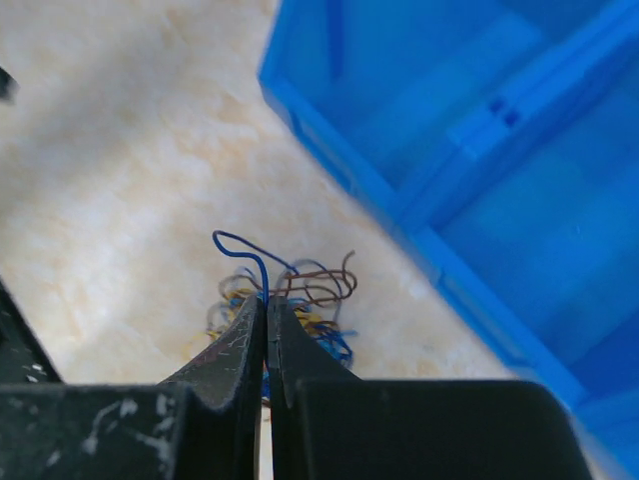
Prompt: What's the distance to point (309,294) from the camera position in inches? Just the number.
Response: 12.7

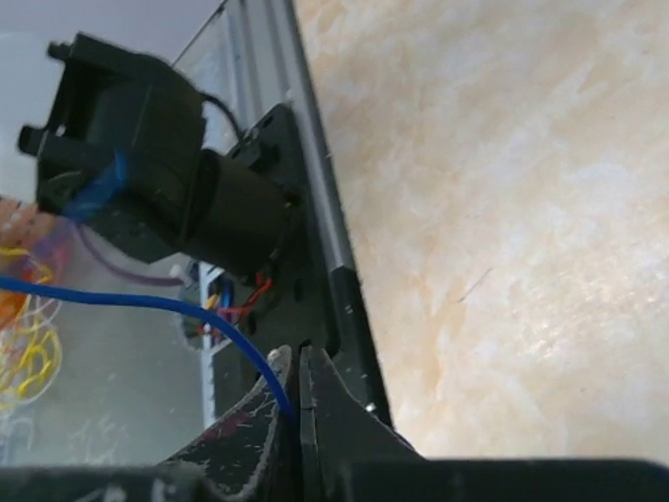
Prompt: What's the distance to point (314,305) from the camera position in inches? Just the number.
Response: 12.2

